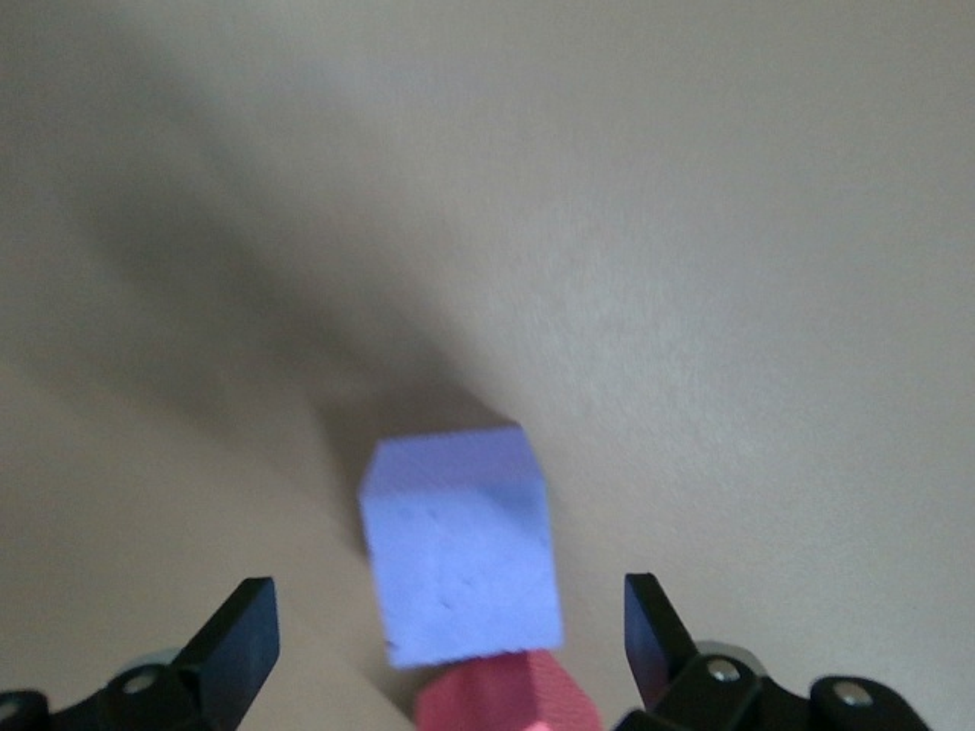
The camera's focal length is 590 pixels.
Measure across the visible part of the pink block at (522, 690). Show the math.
True size ~ 7.2 cm
Opposite edges: (422, 690), (582, 690)
Size in the image = 582 - 422 = 160 px
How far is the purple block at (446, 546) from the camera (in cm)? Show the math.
True size ~ 5.6 cm
Opposite edges: (372, 556), (549, 534)
Size in the image = sqrt((549 - 372)**2 + (556 - 534)**2) = 178 px
Distance from the camera = focal length * true size / size in the image = 590 * 5.6 / 178 = 18.6 cm
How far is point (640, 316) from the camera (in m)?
0.240
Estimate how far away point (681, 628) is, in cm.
12.0
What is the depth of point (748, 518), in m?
0.260
